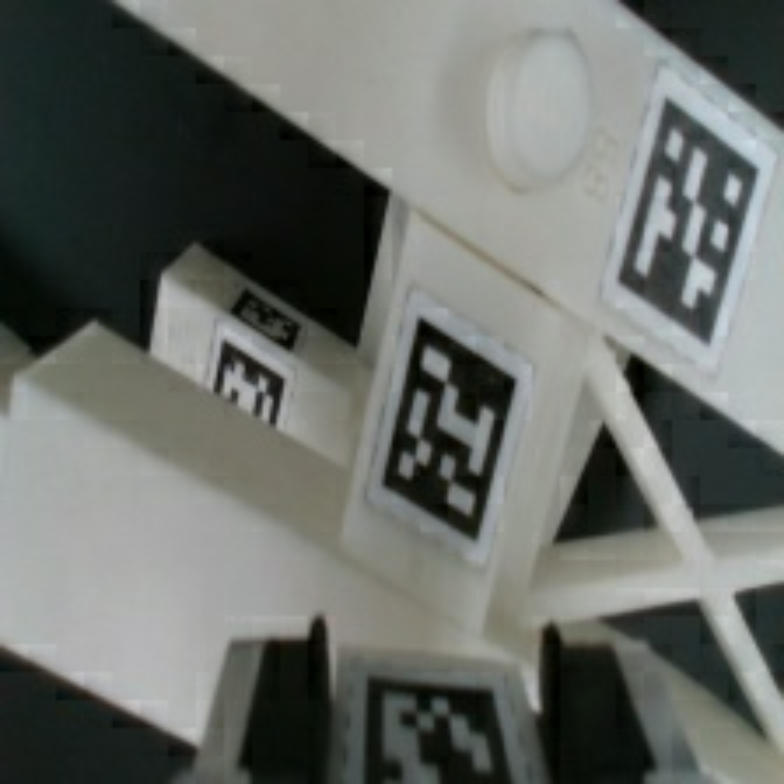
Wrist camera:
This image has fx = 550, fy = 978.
> Which appears later when sweeping across the photo from right to left, the white block at (281, 365) or the black-and-white tag at (698, 187)?
The white block
> Which side of the white block at (281, 365) is the black-and-white tag at (698, 187) not on, left or right?
Left
> In a top-to-bottom list of what's in the photo, would the white block at (281, 365) be placed after the black-and-white tag at (698, 187)?
Yes
> Advising a photographer using on-camera flash on two matching objects: which risks being underexposed, the black-and-white tag at (698, 187) or the white block at (281, 365)?
The white block
